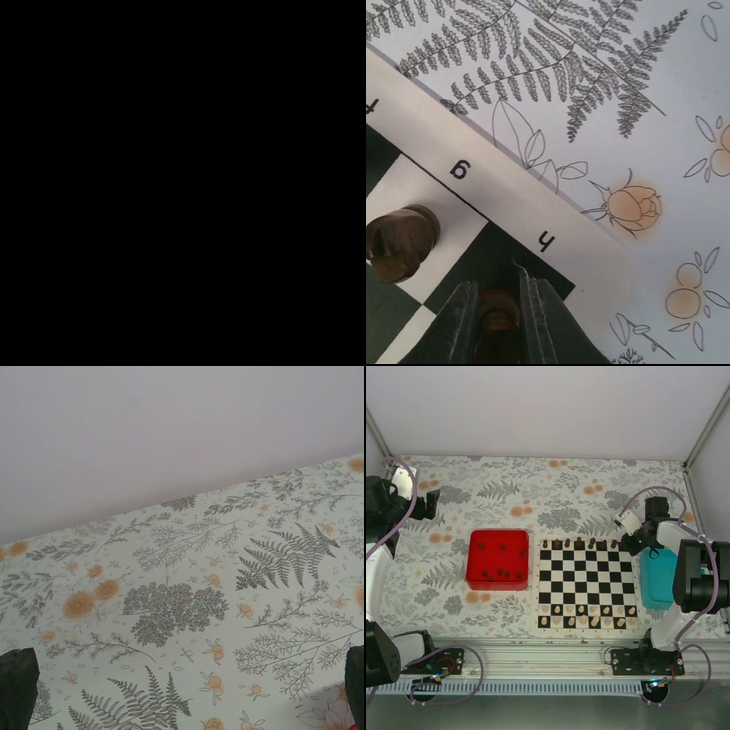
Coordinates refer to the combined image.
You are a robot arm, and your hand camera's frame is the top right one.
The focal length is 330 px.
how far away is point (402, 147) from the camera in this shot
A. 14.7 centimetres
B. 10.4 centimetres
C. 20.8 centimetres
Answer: B. 10.4 centimetres
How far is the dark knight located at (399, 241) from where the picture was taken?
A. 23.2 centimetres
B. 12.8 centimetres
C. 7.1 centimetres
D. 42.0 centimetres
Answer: C. 7.1 centimetres
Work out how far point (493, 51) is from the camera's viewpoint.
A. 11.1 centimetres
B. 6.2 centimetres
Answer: A. 11.1 centimetres
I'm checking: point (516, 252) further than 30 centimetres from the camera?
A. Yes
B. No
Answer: B. No
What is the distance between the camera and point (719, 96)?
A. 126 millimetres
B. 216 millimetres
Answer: A. 126 millimetres
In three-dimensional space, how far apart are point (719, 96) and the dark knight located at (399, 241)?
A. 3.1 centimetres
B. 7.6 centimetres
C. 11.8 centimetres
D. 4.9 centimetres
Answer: C. 11.8 centimetres
